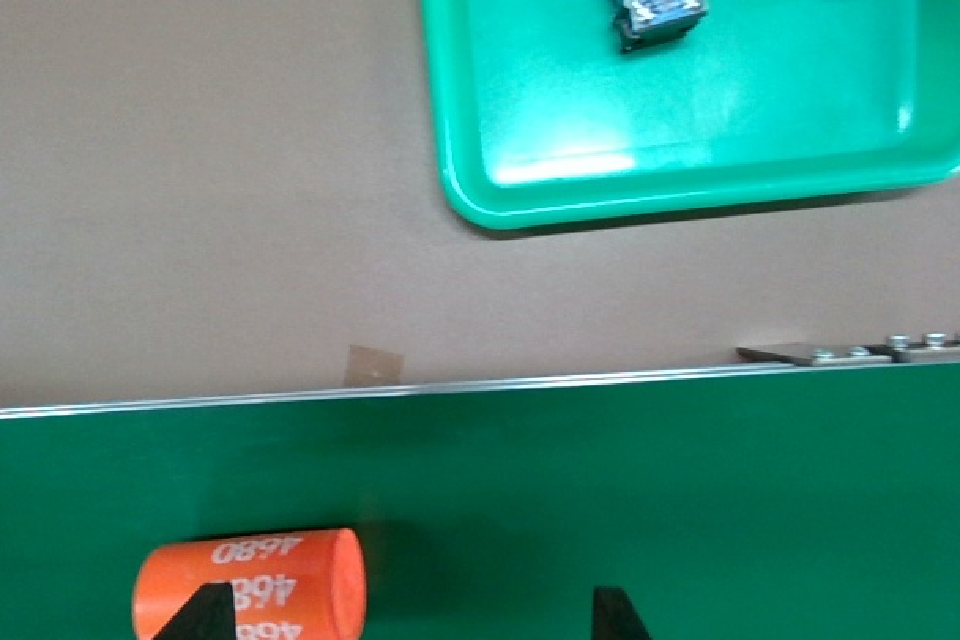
<question>Exercise: find the lateral displacement from the fingertips to the orange cylinder at column 300, row 590.</question>
<answer>Should be 1.9 inches to the left.</answer>
<question>Exercise: find the lateral displacement from the fingertips to the green tray at column 787, row 98.</question>
<answer>Should be 6.8 inches to the right.</answer>
